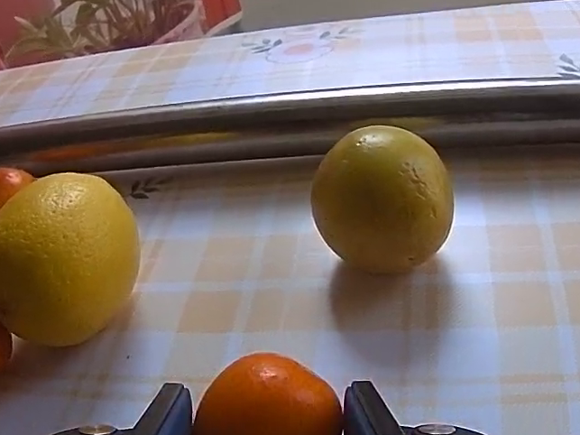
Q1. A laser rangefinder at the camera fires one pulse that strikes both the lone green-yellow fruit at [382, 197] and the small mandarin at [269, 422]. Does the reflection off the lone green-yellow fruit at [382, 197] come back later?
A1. yes

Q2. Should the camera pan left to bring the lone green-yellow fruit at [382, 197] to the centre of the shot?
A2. no

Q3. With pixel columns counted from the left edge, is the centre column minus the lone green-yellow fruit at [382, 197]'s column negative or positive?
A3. negative

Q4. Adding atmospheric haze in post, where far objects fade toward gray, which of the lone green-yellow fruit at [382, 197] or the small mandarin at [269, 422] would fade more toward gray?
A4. the lone green-yellow fruit

